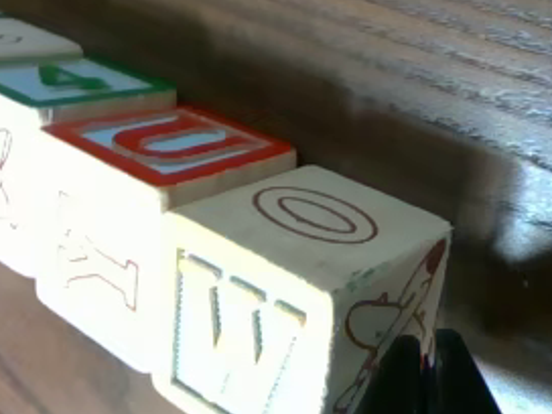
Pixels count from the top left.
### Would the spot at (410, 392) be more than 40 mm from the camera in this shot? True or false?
True

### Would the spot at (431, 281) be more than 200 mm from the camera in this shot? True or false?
False

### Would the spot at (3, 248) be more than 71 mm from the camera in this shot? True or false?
True

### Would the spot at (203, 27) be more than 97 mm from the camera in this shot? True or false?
True

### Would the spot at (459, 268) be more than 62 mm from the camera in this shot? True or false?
True

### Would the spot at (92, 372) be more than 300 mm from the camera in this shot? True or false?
False

